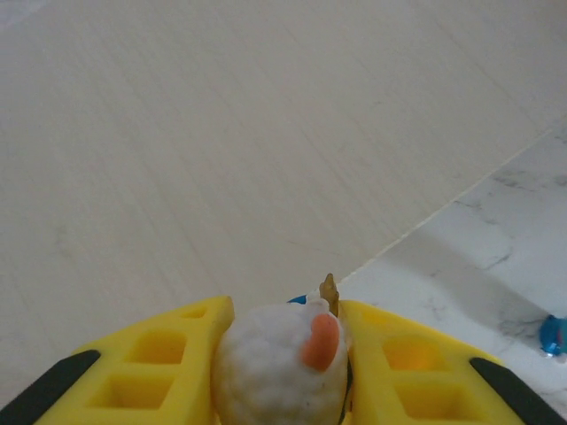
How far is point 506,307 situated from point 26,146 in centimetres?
26.4

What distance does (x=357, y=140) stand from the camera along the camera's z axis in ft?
0.500

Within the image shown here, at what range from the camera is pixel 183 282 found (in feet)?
0.470

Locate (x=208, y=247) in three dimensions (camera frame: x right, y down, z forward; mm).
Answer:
(-31, 15, 146)

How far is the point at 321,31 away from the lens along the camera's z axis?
0.166m

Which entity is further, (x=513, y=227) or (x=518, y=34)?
(x=513, y=227)

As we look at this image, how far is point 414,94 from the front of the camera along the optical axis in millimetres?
156

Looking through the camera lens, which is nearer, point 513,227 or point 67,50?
point 67,50

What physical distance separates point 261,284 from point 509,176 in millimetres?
171

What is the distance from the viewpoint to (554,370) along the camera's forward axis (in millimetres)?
186

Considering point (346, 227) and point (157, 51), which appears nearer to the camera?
point (346, 227)

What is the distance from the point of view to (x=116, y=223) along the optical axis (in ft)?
0.494

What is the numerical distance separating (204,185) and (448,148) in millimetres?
107

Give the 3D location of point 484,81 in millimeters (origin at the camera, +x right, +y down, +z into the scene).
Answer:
(91, -58, 155)

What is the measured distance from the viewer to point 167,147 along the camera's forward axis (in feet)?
0.515

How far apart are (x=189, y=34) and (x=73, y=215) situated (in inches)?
4.00

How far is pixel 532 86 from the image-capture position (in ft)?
0.503
